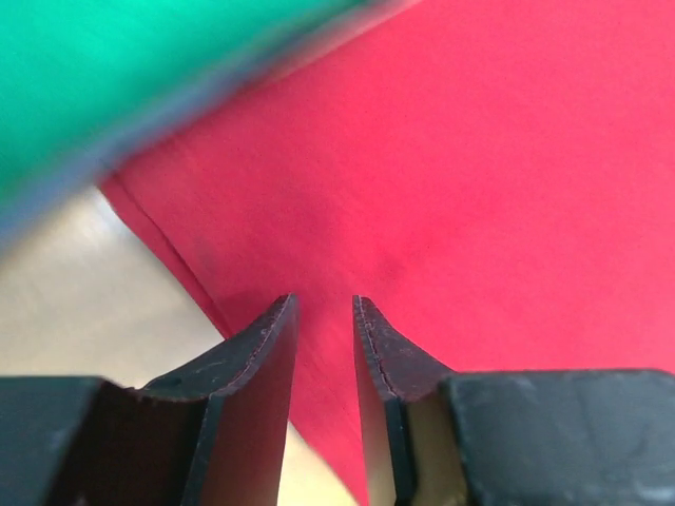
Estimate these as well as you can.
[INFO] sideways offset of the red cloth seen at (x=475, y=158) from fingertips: 6.7 cm to the right
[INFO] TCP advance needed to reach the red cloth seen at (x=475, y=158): 7.0 cm
